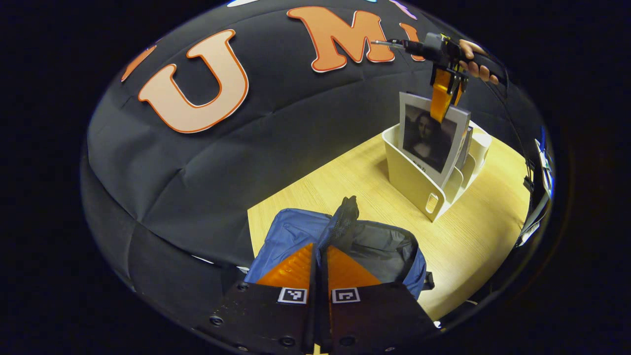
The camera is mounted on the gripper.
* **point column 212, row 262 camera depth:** 49.6 centimeters.
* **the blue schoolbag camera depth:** 29.1 centimeters.
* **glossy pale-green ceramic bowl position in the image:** Not in this picture.
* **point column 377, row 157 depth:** 56.0 centimeters.
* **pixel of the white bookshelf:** column 419, row 177
